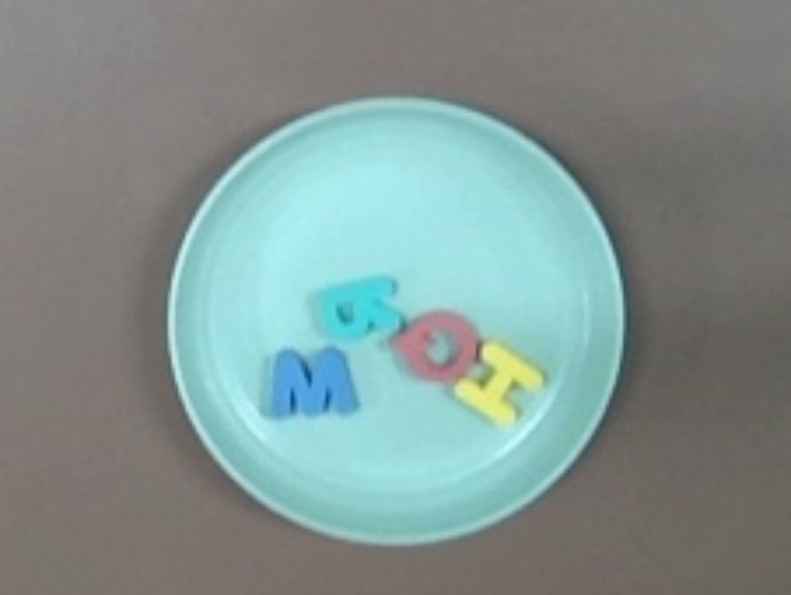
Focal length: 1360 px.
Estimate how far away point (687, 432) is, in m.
0.62
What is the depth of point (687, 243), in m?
0.61
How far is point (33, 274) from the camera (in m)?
0.63
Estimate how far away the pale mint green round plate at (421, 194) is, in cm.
59.8
